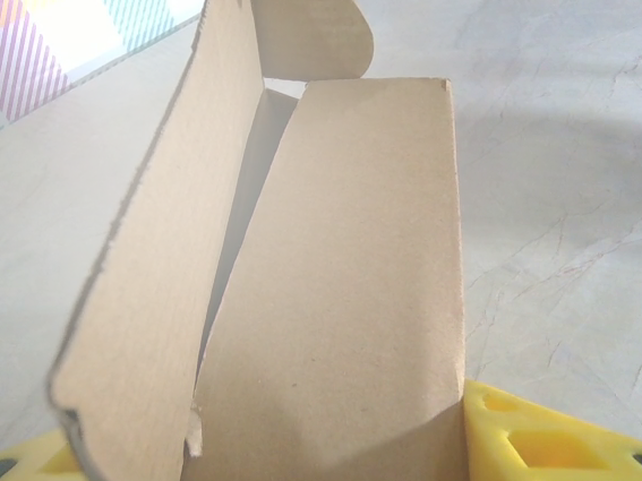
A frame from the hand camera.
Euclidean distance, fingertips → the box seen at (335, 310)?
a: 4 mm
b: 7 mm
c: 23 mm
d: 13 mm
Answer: c
